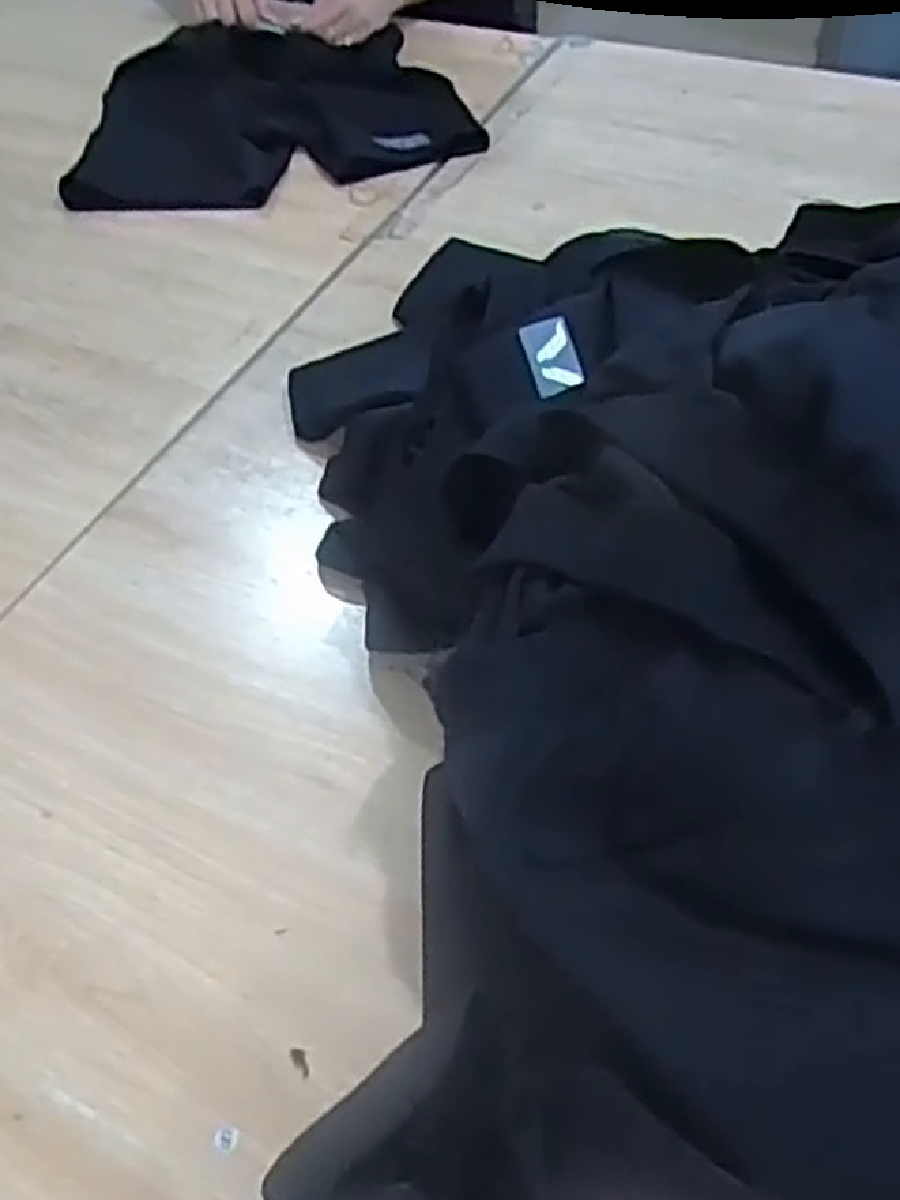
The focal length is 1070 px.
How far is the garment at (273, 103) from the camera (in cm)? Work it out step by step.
Endpoints: (82, 149), (490, 141)
Actual size ≈ 40.6 cm
Size in pixels = √((490 - 82)² + (149 - 141)²) = 408 px
Depth = focal length × actual size / size in pixels = 1070 × 40.6 / 408 = 106.5 cm
